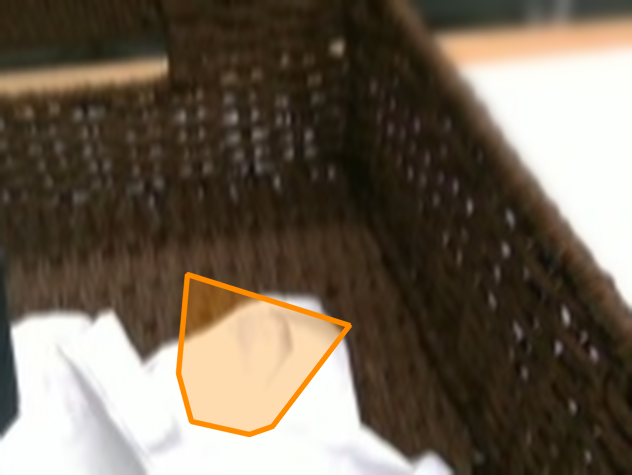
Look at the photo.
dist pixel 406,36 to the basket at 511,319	0.116 m.
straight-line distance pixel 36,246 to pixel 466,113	0.200 m.
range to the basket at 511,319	0.243 m.
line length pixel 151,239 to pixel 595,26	0.396 m.
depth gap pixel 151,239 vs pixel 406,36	0.059 m.
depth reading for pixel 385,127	0.325 m.
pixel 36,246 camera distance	0.339 m.
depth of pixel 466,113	0.255 m.
